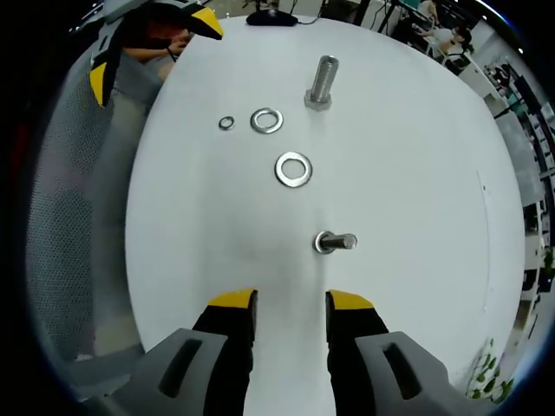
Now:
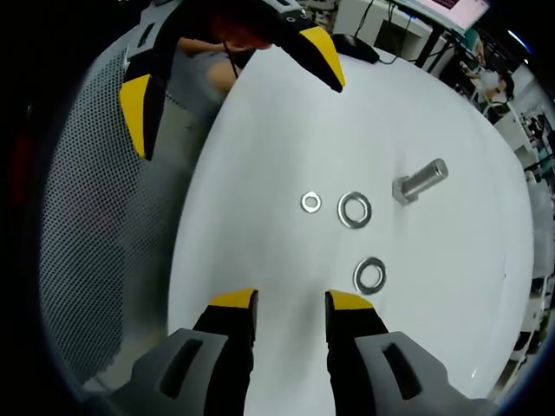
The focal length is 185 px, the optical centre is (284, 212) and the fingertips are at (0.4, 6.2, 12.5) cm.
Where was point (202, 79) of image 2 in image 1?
[148, 72]
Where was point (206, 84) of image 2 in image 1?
[150, 73]
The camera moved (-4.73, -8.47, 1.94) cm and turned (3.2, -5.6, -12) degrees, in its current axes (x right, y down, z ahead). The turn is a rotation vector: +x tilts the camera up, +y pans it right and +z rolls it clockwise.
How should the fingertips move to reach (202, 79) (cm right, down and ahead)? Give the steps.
Same point in image 1: (148, 72)
Lens distortion: too large to triangulate
Estimated depth: about 16.3 cm
Right of the camera: about -9.9 cm
Down from the camera: about -16.0 cm
Offset = (right, down, depth) - fingertips = (-9.9, -16.0, 16.3) - (0.4, 6.2, 12.5) = (-10.3, -22.2, 3.8) cm
If I closed now, would that point be between the fingertips? no
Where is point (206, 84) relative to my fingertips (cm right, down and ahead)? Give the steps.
Same point in image 1: (150, 73)
Lens distortion: too large to triangulate
Estimated depth: about 17.2 cm
Right of the camera: about -9.5 cm
Down from the camera: about -15.7 cm
Offset = (right, down, depth) - fingertips = (-9.5, -15.7, 17.2) - (0.4, 6.2, 12.5) = (-9.9, -21.9, 4.7) cm
If I closed now, would that point be between the fingertips? no
